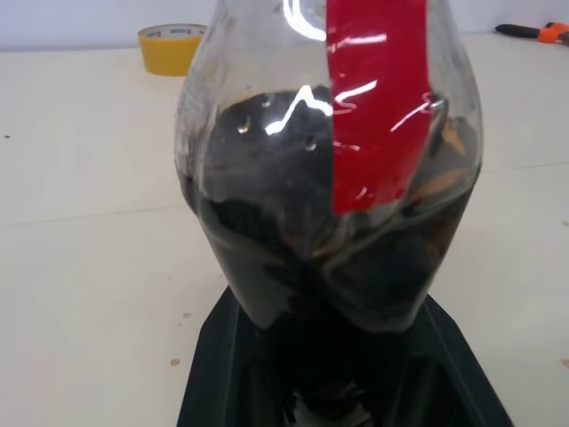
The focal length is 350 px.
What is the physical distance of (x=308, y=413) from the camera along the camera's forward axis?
73mm

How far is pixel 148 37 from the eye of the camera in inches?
16.25

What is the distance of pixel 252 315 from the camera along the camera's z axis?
6.6cm

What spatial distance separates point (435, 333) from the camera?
67mm

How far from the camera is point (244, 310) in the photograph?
0.069m

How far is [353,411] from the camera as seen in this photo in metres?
0.072

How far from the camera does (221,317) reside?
0.069 metres

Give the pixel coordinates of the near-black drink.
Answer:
[267, 205]
